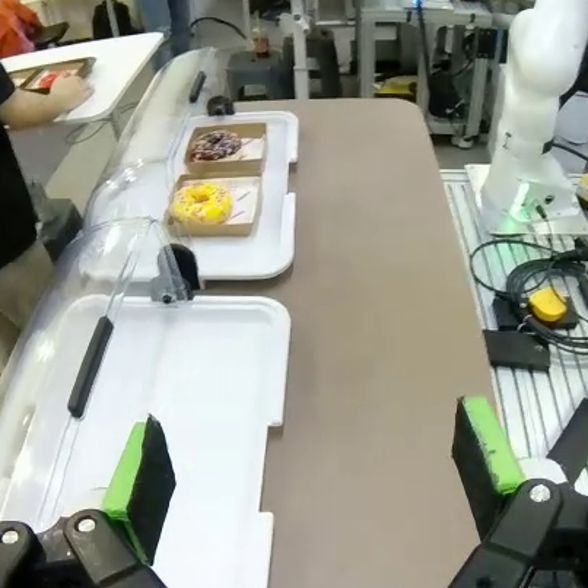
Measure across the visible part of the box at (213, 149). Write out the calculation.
Physical size ≈ 14.2 cm
Endpoints: (185, 150), (264, 148)
Size in the image = √((264 − 185)² + (150 − 148)²) = 79 px
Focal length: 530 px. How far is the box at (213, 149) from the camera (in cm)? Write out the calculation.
Depth = focal length × physical size / size in the image = 530 × 14.2 / 79 = 95.3 cm
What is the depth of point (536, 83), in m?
0.786
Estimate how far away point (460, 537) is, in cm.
45.3
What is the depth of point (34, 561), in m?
0.087
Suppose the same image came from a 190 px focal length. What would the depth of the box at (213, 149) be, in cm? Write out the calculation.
Depth = focal length × physical size / size in the image = 190 × 14.2 / 79 = 34.2 cm
